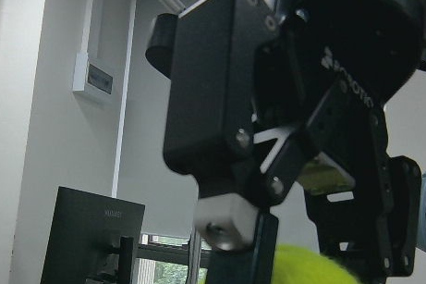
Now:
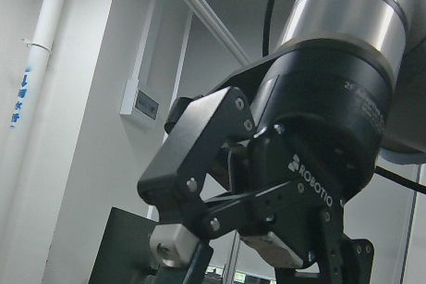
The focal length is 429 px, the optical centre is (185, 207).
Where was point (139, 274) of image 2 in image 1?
[99, 254]
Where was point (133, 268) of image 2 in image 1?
[92, 249]
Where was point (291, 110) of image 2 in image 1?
moved
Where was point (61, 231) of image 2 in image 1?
[24, 219]
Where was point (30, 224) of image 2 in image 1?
out of view
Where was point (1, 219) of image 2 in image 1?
out of view
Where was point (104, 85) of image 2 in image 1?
[52, 61]
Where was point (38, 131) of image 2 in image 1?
out of view
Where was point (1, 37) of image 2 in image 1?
out of view
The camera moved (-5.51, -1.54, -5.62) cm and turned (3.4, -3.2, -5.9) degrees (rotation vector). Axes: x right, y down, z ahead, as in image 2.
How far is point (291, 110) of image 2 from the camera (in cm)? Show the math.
Match in image 1: it moved, so can't triangulate
Estimated depth ≈ 21.4 cm
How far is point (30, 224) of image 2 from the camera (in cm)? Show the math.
Match in image 1: out of view, so can't triangulate
Estimated depth ≈ 256.5 cm
